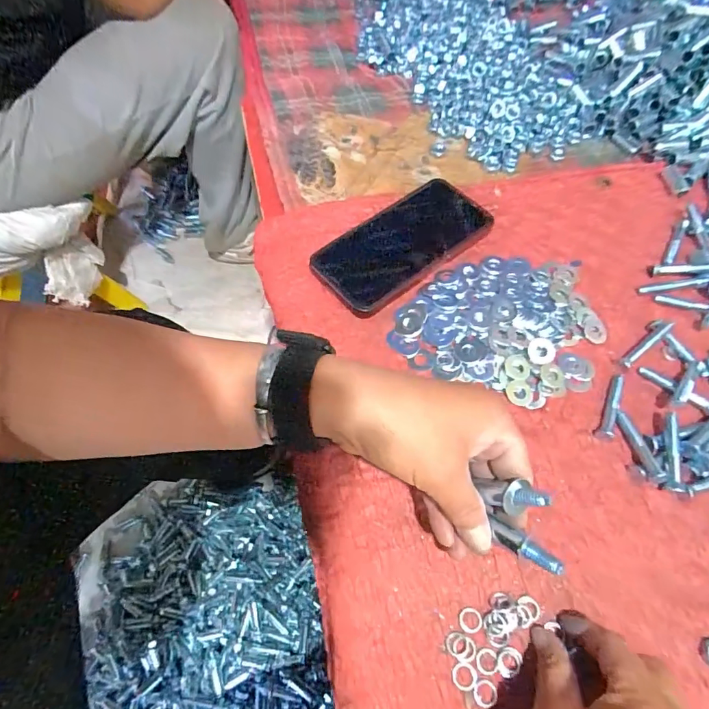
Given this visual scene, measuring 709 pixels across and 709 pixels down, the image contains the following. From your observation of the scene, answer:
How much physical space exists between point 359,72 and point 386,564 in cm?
56.9

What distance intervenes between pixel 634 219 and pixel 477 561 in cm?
36.3

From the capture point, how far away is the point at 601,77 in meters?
0.538

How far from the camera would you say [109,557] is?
0.671 m

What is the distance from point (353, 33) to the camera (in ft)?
2.036

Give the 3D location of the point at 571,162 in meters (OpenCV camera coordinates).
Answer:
(0.230, -0.201, 0.490)

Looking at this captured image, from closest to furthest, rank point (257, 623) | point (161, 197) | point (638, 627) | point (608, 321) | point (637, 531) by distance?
1. point (638, 627)
2. point (637, 531)
3. point (608, 321)
4. point (257, 623)
5. point (161, 197)

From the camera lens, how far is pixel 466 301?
386mm

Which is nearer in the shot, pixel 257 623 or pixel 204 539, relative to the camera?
pixel 257 623

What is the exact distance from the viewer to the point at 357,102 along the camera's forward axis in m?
0.522

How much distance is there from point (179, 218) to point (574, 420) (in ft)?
3.200

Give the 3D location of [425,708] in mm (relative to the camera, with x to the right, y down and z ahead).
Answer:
(42, 210, 248)

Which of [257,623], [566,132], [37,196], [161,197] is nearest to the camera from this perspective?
[566,132]

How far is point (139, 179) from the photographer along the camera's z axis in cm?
108.5

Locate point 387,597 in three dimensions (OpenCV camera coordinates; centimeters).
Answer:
(2.1, 15.8, 27.5)

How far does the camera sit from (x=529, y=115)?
507 mm

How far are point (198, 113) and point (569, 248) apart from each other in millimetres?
557

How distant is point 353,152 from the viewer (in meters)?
0.482

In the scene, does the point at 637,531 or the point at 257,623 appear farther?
the point at 257,623

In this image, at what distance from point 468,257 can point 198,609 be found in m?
0.564

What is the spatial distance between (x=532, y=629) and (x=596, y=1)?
2.820 ft

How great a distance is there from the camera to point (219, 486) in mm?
733

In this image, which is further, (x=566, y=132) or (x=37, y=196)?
(x=37, y=196)
